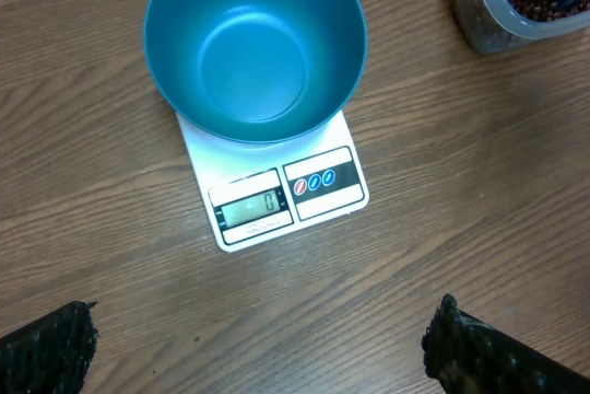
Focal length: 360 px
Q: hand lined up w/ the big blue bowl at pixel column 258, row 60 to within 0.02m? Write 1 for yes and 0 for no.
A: 0
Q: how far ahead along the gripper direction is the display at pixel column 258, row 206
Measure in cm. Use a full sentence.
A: The approach-axis offset between the TCP and the display at pixel column 258, row 206 is 22.5cm.
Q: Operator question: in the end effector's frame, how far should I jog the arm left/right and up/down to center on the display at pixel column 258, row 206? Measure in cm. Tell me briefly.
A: Move 0.8cm left and 8.1cm down.
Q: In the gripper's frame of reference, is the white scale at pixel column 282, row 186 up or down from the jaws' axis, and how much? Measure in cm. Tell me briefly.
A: You'd move 6.6cm down.
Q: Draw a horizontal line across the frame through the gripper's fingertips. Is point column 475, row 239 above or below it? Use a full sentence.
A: In the frame, point column 475, row 239 is above the gripper's fingertips.
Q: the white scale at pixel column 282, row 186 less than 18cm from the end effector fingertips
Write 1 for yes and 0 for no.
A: 0
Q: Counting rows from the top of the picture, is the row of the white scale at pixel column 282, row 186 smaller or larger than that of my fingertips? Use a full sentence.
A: The row number is smaller for the white scale at pixel column 282, row 186.
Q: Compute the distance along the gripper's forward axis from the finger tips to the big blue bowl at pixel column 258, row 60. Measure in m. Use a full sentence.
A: The axial distance from the jaws to the big blue bowl at pixel column 258, row 60 is 0.280m.
